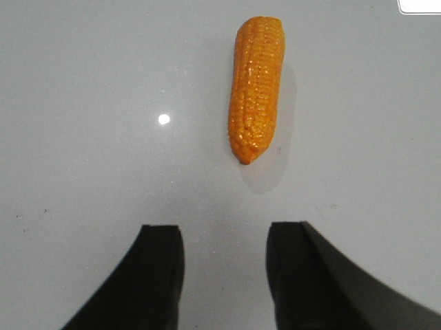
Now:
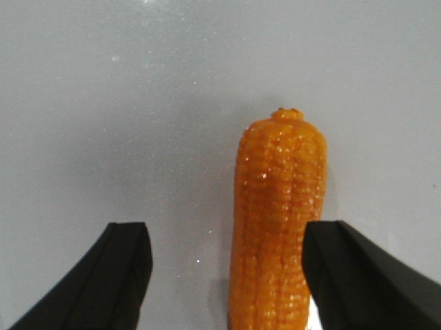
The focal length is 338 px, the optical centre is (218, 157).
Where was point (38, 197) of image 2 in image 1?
[111, 81]
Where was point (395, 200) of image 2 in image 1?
[333, 80]
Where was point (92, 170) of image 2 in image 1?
[146, 67]
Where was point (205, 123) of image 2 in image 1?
[217, 44]
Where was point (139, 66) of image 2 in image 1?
[180, 19]
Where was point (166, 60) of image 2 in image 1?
[196, 16]
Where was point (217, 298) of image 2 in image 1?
[220, 134]
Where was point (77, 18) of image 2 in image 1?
out of view
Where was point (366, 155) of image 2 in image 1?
[313, 58]
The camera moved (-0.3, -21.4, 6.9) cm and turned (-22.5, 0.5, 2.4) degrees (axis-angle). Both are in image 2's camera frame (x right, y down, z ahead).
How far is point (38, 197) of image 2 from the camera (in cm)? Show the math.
Same point in image 1: (111, 81)
Lens distortion: small
Without the rotation = (111, 81) rotated by (22.5, -0.5, -2.4) degrees = (80, -76)
Disparity in y = -76 - 197 = -273 px
Pixels from centre = -76 - 157 = -233 px
Depth = (focal length * move down - pixels from centre * move ahead) / disparity = (338 * (-21.4) - (-233) * 6.9) / (-273) = (-7233.2 - (-1607.7)) / (-273) = -5625.5 / (-273) = 20.6 cm
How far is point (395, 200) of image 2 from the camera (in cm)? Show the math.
Same point in image 1: (333, 80)
Lens distortion: small
Without the rotation = (333, 80) rotated by (22.5, -0.5, -2.4) degrees = (345, -88)
Disparity in y = -88 - 200 = -288 px
Pixels from centre = -88 - 157 = -245 px
Depth = (focal length * move down - pixels from centre * move ahead) / disparity = (338 * (-21.4) - (-245) * 6.9) / (-288) = (-7233.2 - (-1690.5)) / (-288) = -5542.7 / (-288) = 19.2 cm
